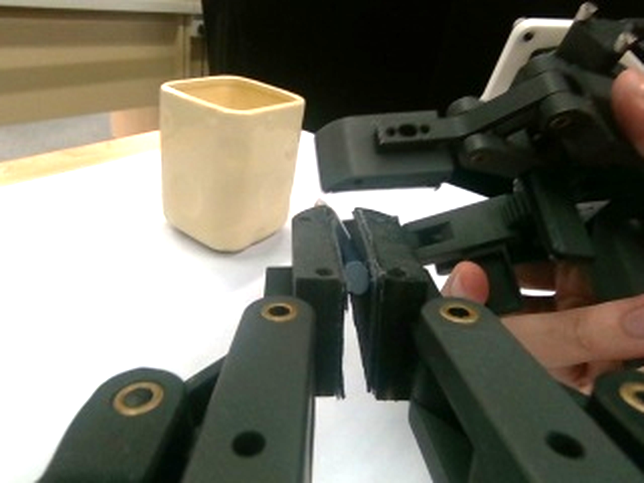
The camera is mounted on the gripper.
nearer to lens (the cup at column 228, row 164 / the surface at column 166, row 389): The surface at column 166, row 389.
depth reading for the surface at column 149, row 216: 35.7 cm.
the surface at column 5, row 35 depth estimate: 125.3 cm.
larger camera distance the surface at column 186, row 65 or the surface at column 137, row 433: The surface at column 186, row 65.
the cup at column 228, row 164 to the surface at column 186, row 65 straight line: 171.4 cm.
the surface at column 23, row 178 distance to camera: 41.2 cm.
